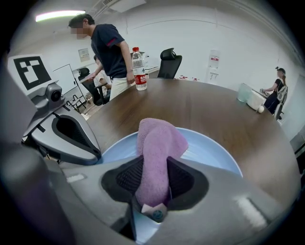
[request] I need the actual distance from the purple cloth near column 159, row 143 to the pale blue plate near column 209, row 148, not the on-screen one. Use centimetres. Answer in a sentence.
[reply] It's about 9.7 centimeters.
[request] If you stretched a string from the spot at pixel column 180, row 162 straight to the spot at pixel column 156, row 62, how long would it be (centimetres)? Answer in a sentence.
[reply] I'd say 229.9 centimeters.
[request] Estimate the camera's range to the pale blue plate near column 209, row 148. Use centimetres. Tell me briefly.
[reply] Roughly 11.0 centimeters from the viewpoint.
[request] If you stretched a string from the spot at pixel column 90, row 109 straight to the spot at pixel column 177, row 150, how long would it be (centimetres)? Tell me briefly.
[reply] roughly 331.9 centimeters
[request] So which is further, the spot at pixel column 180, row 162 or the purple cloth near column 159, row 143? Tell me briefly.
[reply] Probably the purple cloth near column 159, row 143.
